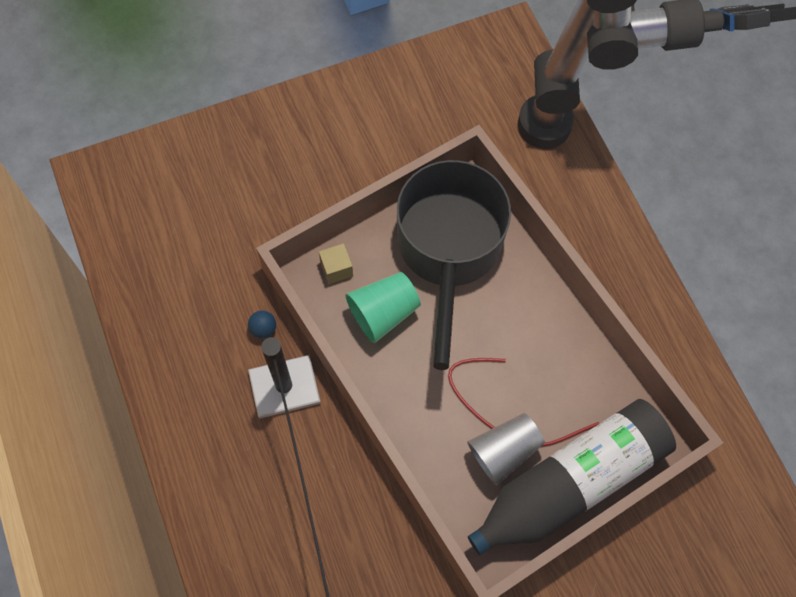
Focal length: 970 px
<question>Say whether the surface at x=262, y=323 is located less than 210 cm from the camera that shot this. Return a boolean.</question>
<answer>true</answer>
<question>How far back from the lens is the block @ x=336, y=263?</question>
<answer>147 cm</answer>
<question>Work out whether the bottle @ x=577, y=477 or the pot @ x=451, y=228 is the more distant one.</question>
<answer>the pot</answer>
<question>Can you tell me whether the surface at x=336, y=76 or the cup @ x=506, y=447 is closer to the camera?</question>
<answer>the cup @ x=506, y=447</answer>
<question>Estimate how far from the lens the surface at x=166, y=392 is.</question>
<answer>144 cm</answer>
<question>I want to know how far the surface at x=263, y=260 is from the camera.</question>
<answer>144 cm</answer>
